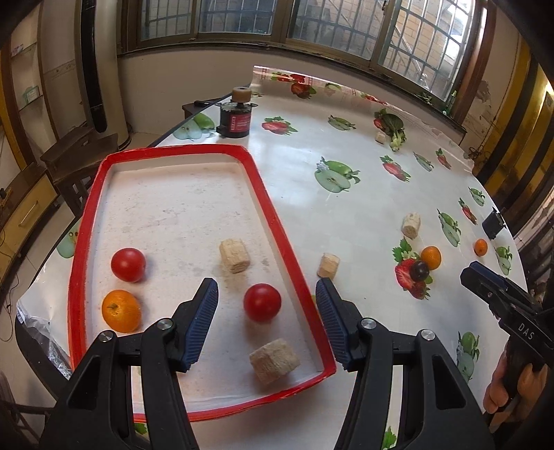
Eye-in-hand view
Prompt: How far off is the point at 275,71 from whoever took this picture in m? Round it.
Response: 0.46 metres

Prompt: The point at 233,184 — depth in m? Round it.
Response: 0.28 metres

Prompt: What's the camera's distance to the point at 310,106 in m? Round it.
Response: 0.54 metres

